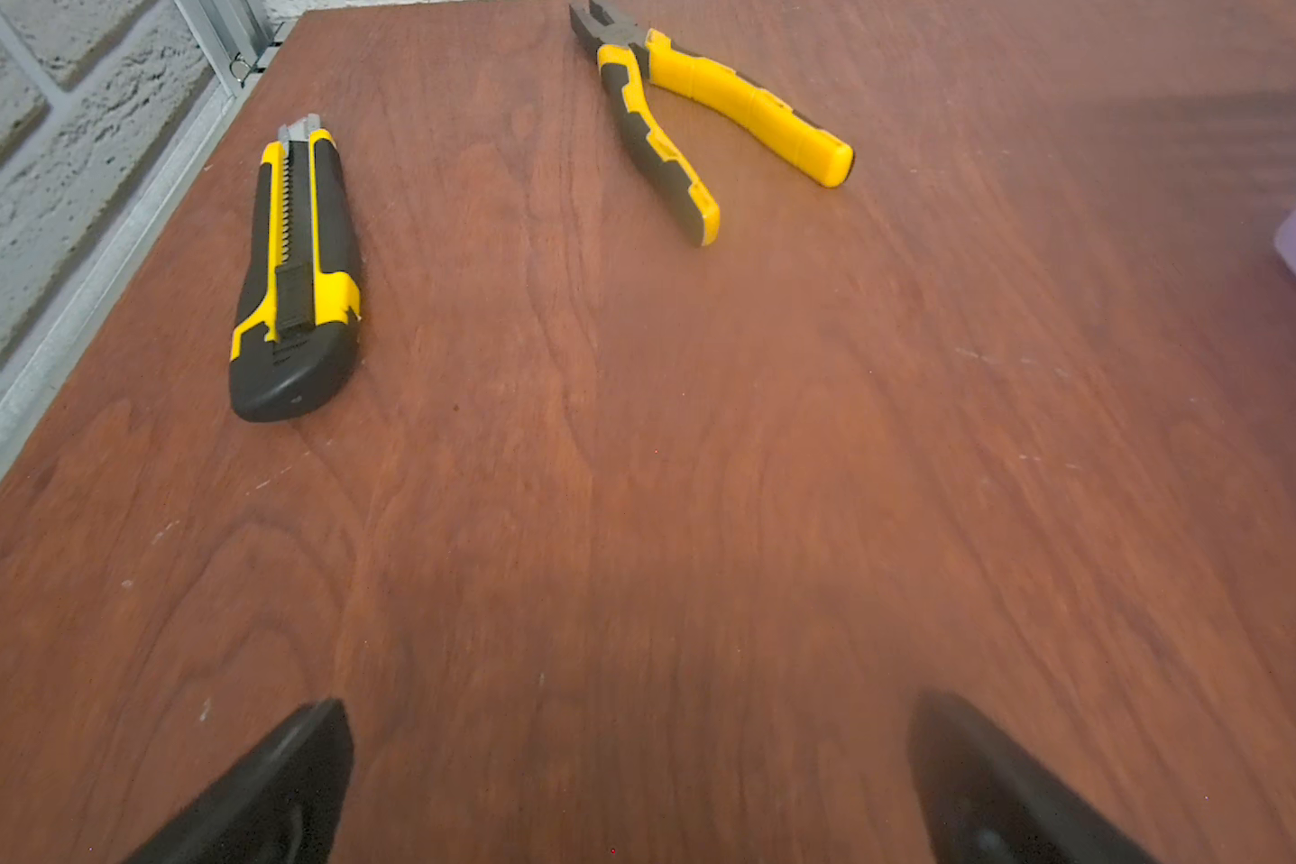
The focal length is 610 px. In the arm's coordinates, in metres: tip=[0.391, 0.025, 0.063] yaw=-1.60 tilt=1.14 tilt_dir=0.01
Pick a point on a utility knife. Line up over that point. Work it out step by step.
Utility knife: at (299, 276)
Where the gripper would land: (653, 763)
Error right in the image: about -0.118 m
Error up in the image: about 0.134 m
Image right, in the arm's axes = (cos(yaw), sin(yaw)) = (cos(-1.60), sin(-1.60)) = (-0.029, -1.000)
Image up, in the arm's axes = (-sin(yaw), cos(yaw)) = (1.000, -0.029)
Move = error right * image right + error up * image up = -0.118 * (-0.029, -1.000) + 0.134 * (1.000, -0.029) = (0.137, 0.114) m
Target = tip + move = (0.391, 0.025) + (0.137, 0.114) = (0.528, 0.139) m
Distance to move = sqrt(0.137^2 + 0.114^2) = 0.178 m
Lined up to begin with (within 0.02 m)? 0.178 >= 0.02, so no
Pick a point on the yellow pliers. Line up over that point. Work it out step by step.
Yellow pliers: at (758, 114)
Where the gripper would land: (653, 763)
Error right in the image: about 0.049 m
Error up in the image: about 0.219 m
Image right, in the arm's axes = (cos(yaw), sin(yaw)) = (cos(-1.60), sin(-1.60)) = (-0.029, -1.000)
Image up, in the arm's axes = (-sin(yaw), cos(yaw)) = (1.000, -0.029)
Move = error right * image right + error up * image up = 0.049 * (-0.029, -1.000) + 0.219 * (1.000, -0.029) = (0.218, -0.055) m
Target = tip + move = (0.391, 0.025) + (0.218, -0.055) = (0.609, -0.030) m
Distance to move = sqrt(0.218^2 + (-0.055)^2) = 0.225 m
Lined up to begin with (within 0.02 m)? 0.225 >= 0.02, so no
